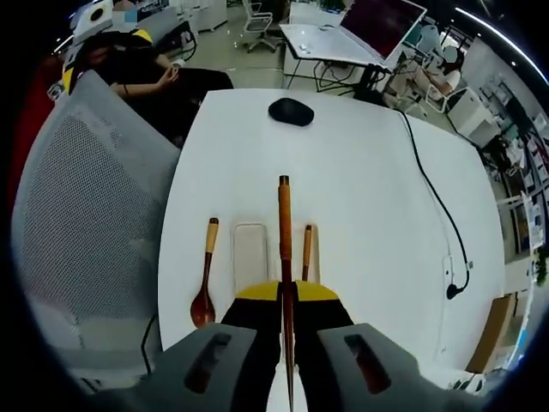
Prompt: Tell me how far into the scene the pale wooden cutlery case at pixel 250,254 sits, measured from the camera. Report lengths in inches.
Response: Approximately 10.2 inches

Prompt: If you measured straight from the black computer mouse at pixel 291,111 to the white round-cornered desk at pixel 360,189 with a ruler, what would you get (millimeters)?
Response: Approximately 214 millimeters

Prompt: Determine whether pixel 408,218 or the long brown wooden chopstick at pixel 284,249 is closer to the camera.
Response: The long brown wooden chopstick at pixel 284,249

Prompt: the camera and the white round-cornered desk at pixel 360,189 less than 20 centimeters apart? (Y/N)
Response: N

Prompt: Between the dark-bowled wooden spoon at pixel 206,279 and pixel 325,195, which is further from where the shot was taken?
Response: Pixel 325,195

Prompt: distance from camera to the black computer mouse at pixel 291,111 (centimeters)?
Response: Approximately 35.2 centimeters

